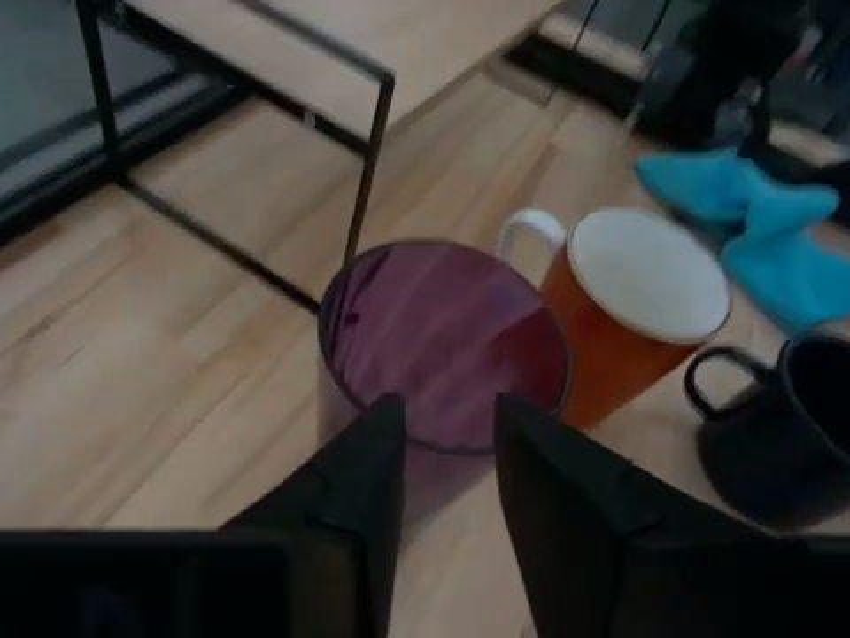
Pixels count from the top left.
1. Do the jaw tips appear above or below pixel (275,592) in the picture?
Above
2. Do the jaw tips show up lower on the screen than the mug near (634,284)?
Yes
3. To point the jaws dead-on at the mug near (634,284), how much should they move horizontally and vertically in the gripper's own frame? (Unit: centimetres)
Right by 11.1 cm; down by 2.7 cm
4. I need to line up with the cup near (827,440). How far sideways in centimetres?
Right by 21.4 cm
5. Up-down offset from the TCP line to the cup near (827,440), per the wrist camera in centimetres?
Down by 10.4 cm
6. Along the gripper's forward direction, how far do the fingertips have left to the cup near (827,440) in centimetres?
Around 16.4 cm
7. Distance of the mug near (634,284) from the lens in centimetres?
Around 29.8 cm
